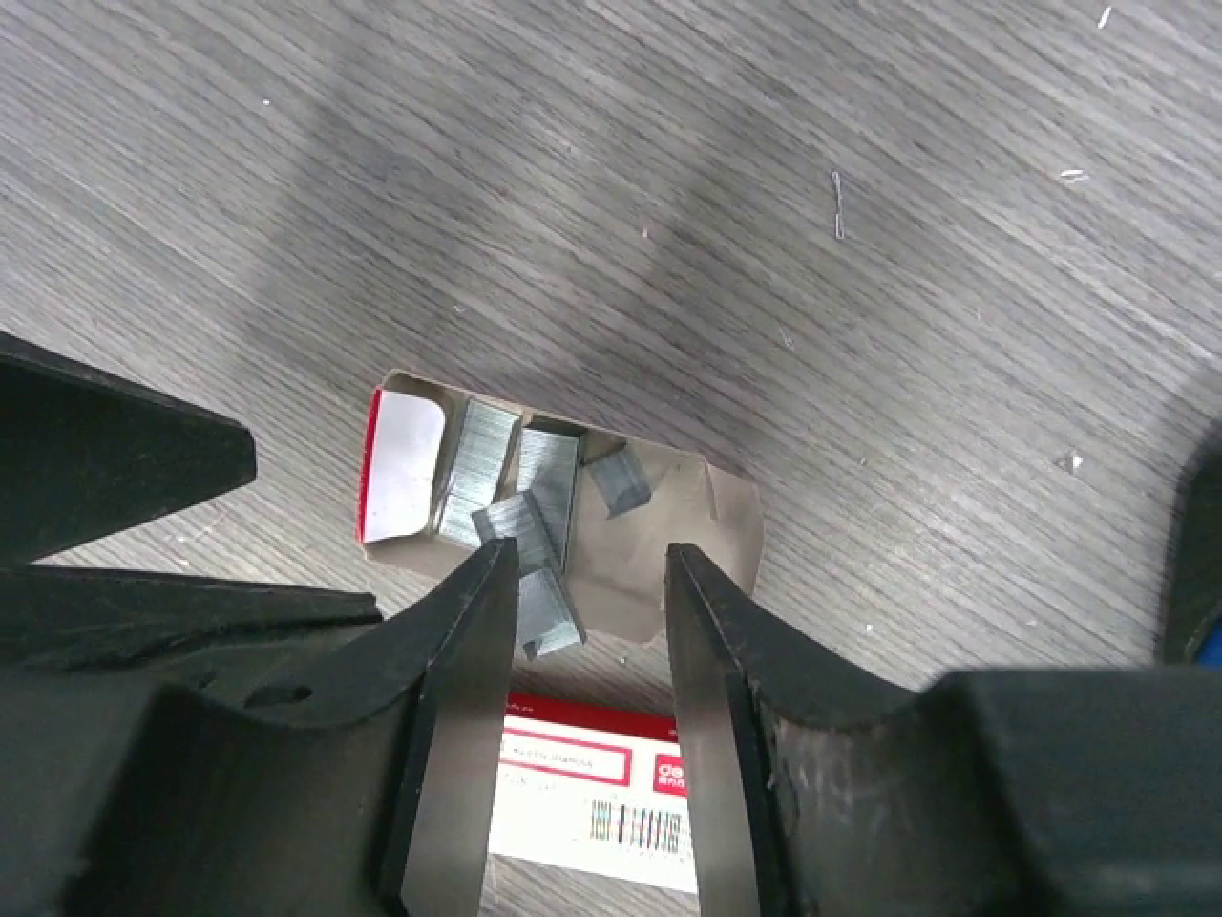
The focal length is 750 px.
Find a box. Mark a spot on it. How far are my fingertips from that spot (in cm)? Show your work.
Where the fingertips would meet: pixel (589, 557), depth ≈ 14.9 cm
Box: pixel (592, 791), depth ≈ 16.8 cm
Forward = object depth - fingertip depth = 16.8 - 14.9 = 1.9 cm
Right of the fingertips ≈ 0.0 cm
Down from the fingertips ≈ 5.5 cm
Total distance = √(forward² + right² + down²) = √(1.9² + 0.0² + 5.5²) = 5.8 cm
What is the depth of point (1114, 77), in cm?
12.8
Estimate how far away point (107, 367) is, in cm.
18.0
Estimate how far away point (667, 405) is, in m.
0.158
